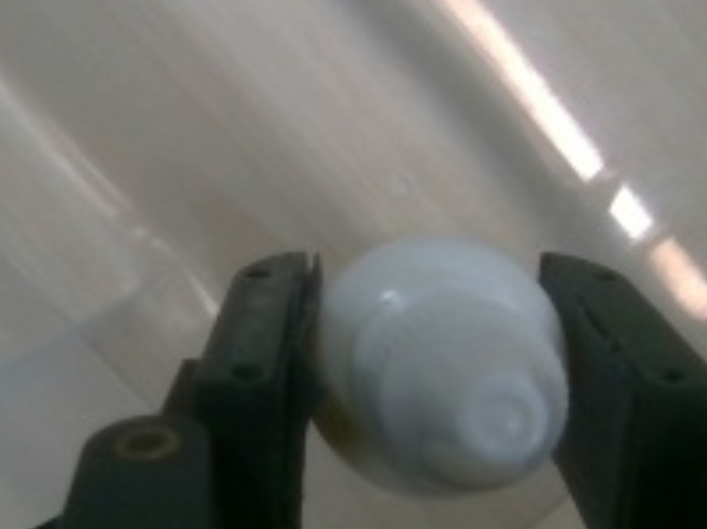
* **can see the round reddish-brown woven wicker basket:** False.
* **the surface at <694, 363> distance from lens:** 7.8 centimetres.
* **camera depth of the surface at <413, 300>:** 8.3 centimetres.
